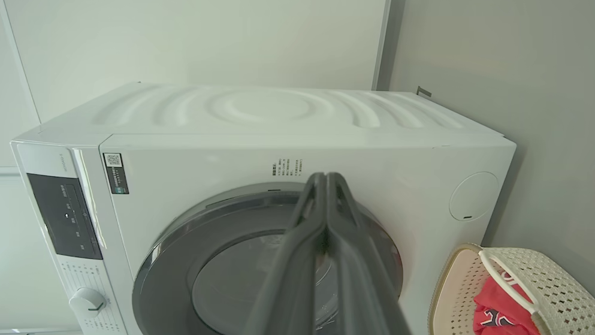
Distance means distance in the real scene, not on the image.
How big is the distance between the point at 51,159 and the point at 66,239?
0.363ft

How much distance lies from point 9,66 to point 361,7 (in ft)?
2.810

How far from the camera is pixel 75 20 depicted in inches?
25.74

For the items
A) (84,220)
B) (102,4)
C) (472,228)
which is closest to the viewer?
(84,220)

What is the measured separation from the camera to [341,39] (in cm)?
74.2

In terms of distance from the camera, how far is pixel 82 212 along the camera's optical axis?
0.354 metres

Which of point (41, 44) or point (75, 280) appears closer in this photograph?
point (75, 280)

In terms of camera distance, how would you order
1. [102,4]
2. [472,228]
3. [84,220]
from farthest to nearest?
[102,4] → [472,228] → [84,220]

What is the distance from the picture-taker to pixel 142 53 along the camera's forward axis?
0.697 meters

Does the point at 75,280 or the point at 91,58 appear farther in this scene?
the point at 91,58

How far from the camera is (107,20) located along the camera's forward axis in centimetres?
66.2

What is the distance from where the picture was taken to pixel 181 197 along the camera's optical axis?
0.339 meters

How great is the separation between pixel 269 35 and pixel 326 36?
0.144m

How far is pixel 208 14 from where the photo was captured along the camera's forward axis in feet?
2.236

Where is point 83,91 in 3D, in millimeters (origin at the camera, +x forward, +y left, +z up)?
(706, 507, 179)

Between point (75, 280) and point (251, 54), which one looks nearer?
point (75, 280)

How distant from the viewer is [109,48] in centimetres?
68.8

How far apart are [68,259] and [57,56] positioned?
54.3cm

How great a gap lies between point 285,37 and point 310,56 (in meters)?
0.079

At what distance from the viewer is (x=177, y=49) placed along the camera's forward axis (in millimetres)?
703

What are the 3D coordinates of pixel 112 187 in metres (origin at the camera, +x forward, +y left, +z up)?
(0.339, 0.207, -0.022)

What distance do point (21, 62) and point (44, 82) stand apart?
0.063 m

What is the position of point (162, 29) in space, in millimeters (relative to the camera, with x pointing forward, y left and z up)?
(682, 314, 321)
